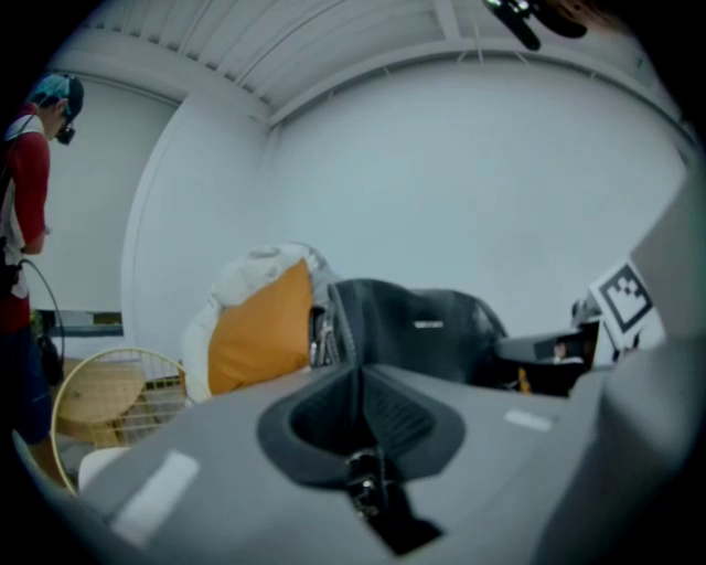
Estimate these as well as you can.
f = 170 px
the spot at [335, 205] camera depth	35.8 inches
range the spot at [335, 205] to the spot at [343, 237]	8.5 inches
the spot at [372, 138] / the spot at [261, 146] distance	52.5 inches
the spot at [232, 181] depth estimate	45.9 inches
estimated depth of the spot at [372, 138]	32.6 inches
